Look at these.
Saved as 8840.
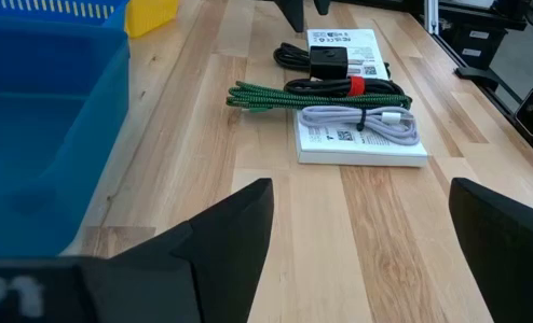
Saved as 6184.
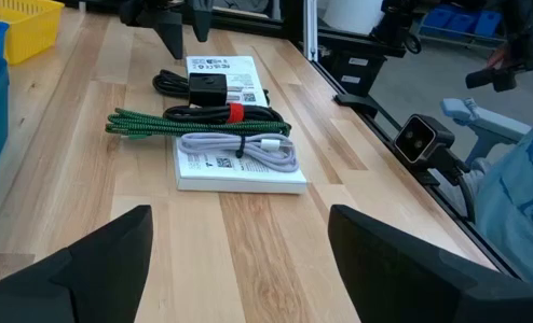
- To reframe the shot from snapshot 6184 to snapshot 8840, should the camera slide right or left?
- Left
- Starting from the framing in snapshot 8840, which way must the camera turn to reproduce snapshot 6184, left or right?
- Right
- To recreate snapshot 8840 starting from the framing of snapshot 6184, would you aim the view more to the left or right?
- Left
